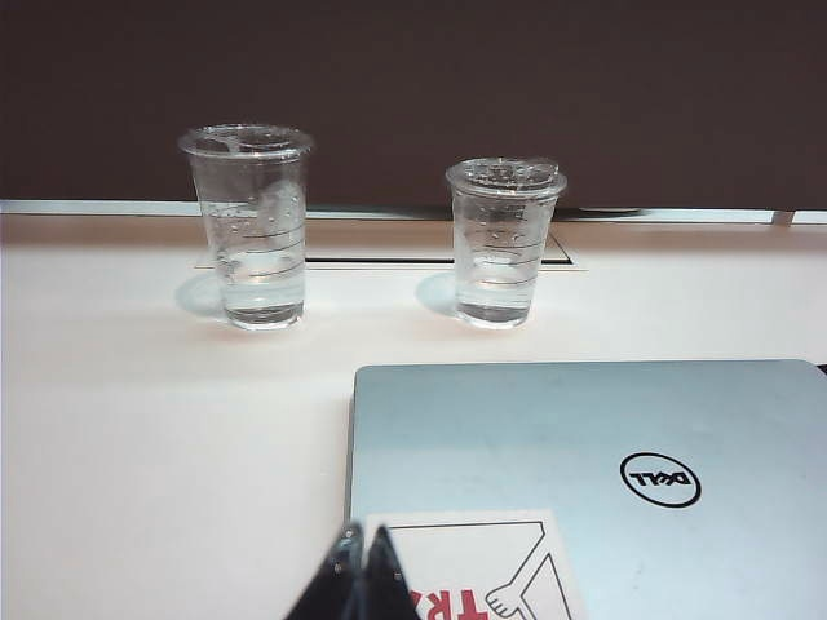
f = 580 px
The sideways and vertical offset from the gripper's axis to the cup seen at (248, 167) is 11.7 cm left and 3.1 cm down.
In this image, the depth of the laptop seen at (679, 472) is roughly 32.0 cm.
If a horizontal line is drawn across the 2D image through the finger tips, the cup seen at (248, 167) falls above it.
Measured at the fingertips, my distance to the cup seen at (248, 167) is 36.3 cm.
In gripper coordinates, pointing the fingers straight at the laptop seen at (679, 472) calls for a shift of 14.6 cm right and 15.2 cm down.
